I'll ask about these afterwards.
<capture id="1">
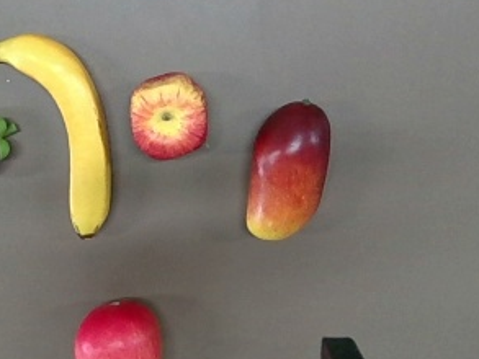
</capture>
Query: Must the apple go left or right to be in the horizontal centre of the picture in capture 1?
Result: right
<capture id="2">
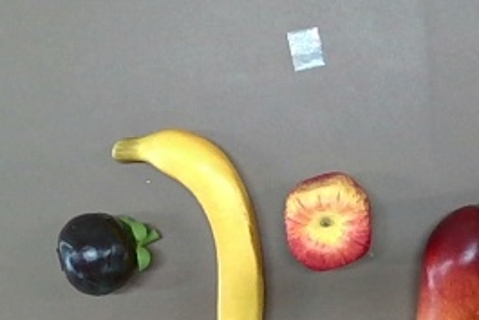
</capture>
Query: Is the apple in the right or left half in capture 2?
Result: right
